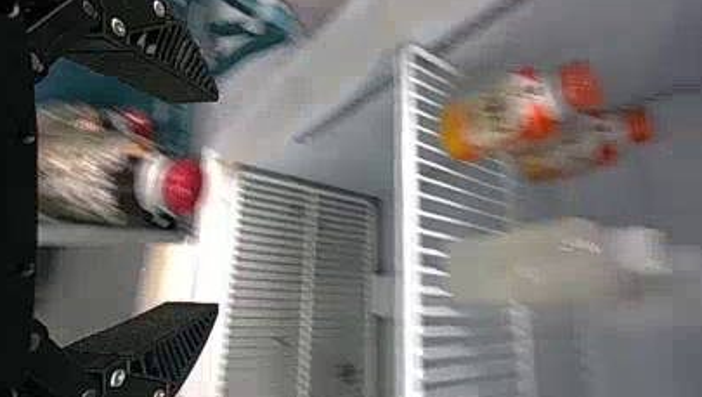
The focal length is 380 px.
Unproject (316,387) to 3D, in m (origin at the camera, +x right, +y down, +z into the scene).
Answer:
(-0.068, 0.373, 0.738)

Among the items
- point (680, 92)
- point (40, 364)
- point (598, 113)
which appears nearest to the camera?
point (40, 364)

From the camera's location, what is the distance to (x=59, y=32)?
10.5 cm

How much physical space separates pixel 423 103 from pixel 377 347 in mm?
619

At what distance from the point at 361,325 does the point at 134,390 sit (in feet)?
2.46

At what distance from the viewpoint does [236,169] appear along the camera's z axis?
726 mm

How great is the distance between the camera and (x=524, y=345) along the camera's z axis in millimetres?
384

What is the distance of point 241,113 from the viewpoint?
56.2 centimetres

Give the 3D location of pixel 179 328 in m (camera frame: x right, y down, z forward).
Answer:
(-0.067, 0.051, 0.147)

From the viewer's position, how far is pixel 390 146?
646 millimetres

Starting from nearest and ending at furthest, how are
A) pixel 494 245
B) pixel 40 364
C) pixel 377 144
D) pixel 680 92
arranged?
pixel 40 364 → pixel 494 245 → pixel 680 92 → pixel 377 144

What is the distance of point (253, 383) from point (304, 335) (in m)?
0.13

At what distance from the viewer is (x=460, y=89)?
0.43 m

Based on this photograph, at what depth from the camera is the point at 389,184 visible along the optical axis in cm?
83.2

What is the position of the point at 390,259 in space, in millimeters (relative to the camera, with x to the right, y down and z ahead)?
(92, 140, 871)

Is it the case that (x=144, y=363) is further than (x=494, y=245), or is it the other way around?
(x=494, y=245)

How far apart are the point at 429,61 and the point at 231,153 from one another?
428 mm

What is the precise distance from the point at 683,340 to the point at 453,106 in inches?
15.13

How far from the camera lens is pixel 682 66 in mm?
418

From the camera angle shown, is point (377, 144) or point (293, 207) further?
point (293, 207)

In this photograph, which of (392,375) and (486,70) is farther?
(392,375)

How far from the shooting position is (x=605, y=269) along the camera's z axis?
10.15 inches

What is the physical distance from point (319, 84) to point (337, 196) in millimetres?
413
